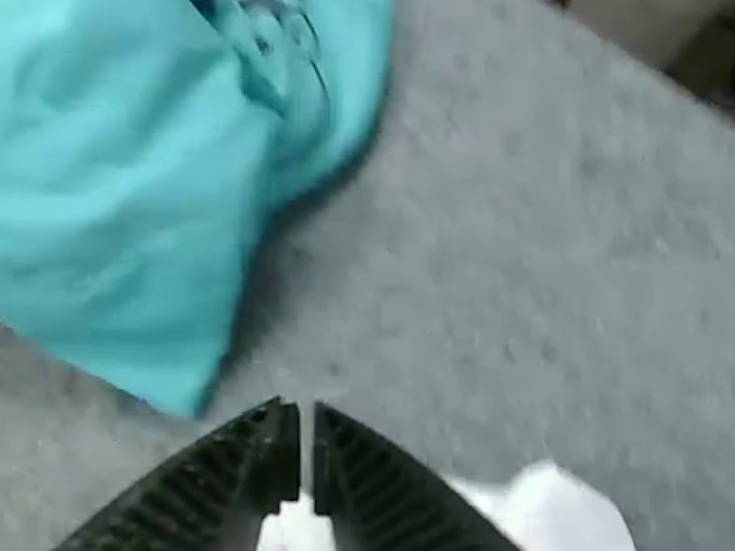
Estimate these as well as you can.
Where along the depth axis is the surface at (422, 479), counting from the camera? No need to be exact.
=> 11 cm
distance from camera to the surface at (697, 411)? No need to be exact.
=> 32 cm
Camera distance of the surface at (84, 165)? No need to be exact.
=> 24 cm
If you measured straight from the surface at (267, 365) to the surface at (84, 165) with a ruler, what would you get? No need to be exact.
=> 11 cm
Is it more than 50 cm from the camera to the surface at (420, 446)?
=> no
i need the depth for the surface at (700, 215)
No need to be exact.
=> 34 cm
